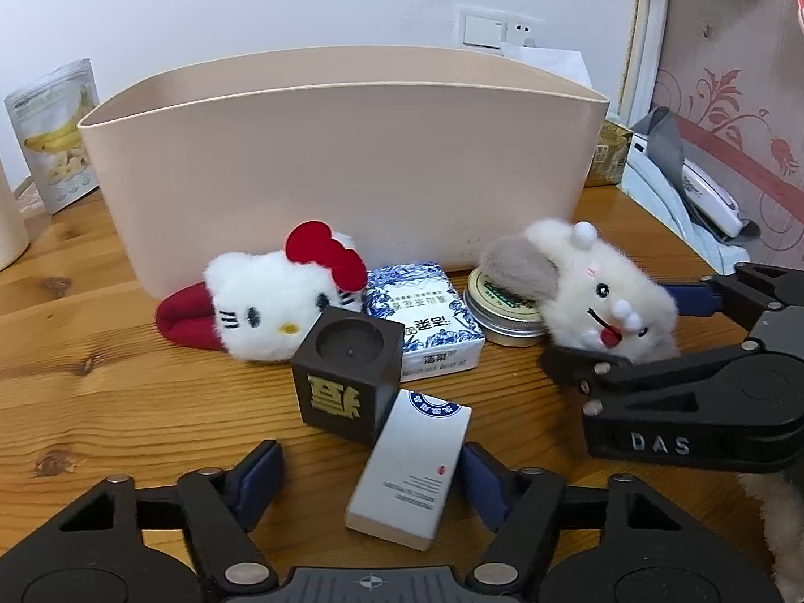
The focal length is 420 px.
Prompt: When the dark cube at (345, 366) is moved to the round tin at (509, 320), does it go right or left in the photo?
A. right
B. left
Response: A

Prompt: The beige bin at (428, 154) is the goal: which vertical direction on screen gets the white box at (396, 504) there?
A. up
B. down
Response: A

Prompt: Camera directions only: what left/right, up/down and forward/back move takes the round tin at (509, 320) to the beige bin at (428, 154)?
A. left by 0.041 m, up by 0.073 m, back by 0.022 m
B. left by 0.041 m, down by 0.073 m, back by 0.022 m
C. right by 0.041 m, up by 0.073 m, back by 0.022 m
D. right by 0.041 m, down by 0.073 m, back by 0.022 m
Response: A

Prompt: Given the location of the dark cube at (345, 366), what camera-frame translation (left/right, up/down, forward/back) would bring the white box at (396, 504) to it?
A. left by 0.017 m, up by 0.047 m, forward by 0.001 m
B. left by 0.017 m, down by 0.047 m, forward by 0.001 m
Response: A

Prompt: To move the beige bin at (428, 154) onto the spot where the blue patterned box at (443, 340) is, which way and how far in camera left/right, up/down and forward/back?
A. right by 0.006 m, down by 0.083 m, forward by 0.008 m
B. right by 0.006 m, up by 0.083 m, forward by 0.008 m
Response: A

